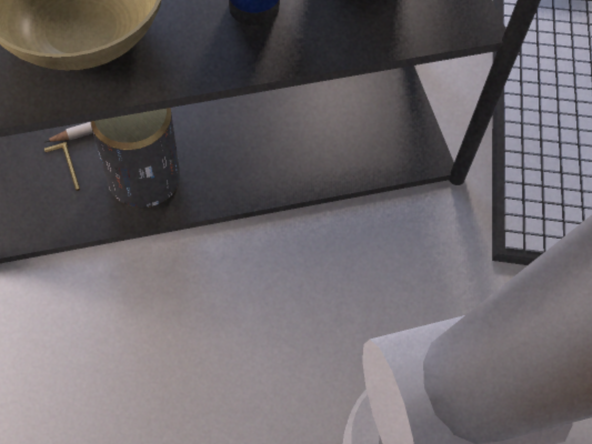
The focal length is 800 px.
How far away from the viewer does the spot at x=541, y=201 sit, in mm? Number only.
815
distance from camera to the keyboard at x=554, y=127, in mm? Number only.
860
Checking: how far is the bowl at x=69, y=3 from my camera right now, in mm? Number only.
659
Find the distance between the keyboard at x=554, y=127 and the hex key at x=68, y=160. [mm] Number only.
509
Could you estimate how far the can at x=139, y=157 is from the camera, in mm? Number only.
714
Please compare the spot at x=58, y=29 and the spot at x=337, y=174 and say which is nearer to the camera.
spot at x=58, y=29
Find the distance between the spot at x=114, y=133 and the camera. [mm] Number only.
704
